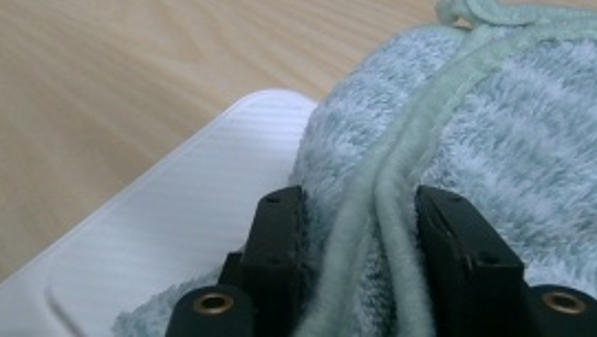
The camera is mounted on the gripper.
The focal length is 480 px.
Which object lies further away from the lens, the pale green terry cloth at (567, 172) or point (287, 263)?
pale green terry cloth at (567, 172)
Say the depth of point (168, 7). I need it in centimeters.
24.2
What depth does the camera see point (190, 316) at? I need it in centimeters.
6.5
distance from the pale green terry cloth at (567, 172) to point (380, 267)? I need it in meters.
0.056
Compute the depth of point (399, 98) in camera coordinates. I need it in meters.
0.138
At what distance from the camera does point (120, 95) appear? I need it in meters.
0.199
